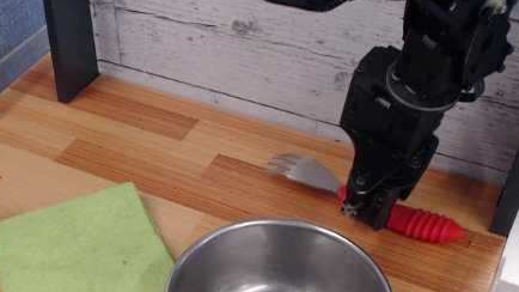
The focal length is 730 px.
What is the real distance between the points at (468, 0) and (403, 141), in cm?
10.8
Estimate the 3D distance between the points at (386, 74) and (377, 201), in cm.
7.7
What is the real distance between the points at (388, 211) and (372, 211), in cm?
1.7
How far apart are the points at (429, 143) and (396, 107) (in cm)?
6.2
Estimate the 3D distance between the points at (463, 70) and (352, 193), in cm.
10.8
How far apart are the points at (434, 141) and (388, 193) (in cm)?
5.3
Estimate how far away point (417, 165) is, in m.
0.46
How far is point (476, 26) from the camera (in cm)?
33.1
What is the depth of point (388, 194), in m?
0.42
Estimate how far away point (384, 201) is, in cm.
42.7
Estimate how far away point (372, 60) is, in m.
0.40
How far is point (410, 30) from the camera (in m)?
0.36
